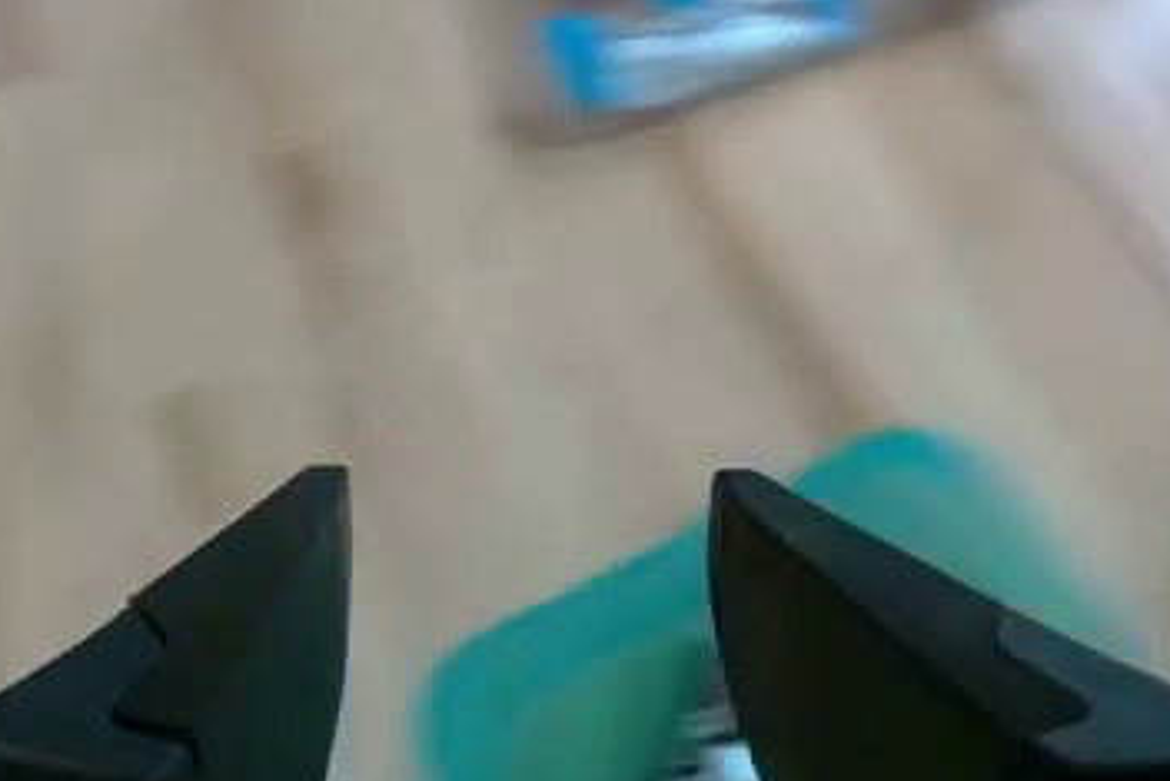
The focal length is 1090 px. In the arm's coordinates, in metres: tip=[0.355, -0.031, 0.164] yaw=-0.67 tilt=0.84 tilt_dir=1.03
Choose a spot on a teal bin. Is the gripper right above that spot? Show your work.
Teal bin: pixel (566, 686)
Going straight down, the gripper lands at: (592, 740)
Offset right in the image ≈ -0.006 m
Offset up in the image ≈ 0.012 m
Image right, in the arm's axes = (cos(yaw), sin(yaw)) = (cos(-0.67), sin(-0.67)) = (0.784, -0.621)
Image up, in the arm's axes = (-sin(yaw), cos(yaw)) = (0.621, 0.784)
Move = offset right · image right + offset up · image up = -0.006 · (0.784, -0.621) + 0.012 · (0.621, 0.784) = (0.003, 0.013) m
New position = tip + move = (0.355, -0.031) + (0.003, 0.013) = (0.358, -0.018) m
Length of the move = √(0.003² + 0.013²) = 0.013 m
Lined up (within 0.02 m)? 0.013 < 0.02, so yes
